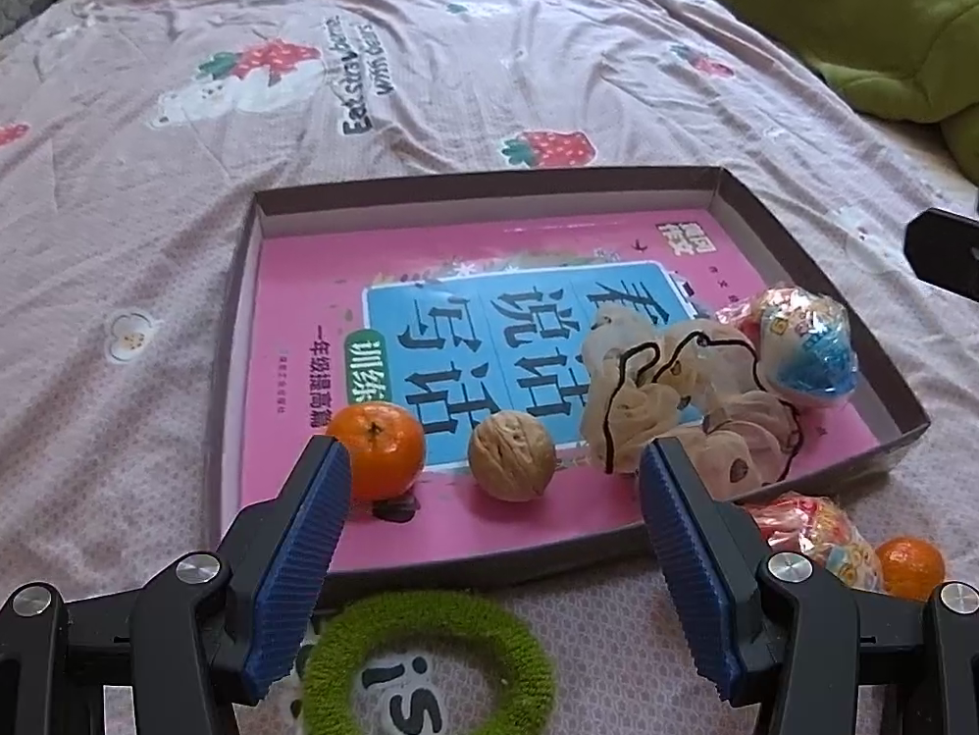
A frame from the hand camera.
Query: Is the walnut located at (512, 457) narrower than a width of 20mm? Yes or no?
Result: no
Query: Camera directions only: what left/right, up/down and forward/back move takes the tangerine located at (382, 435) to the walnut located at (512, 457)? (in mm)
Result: right: 47, then down: 8, then forward: 2
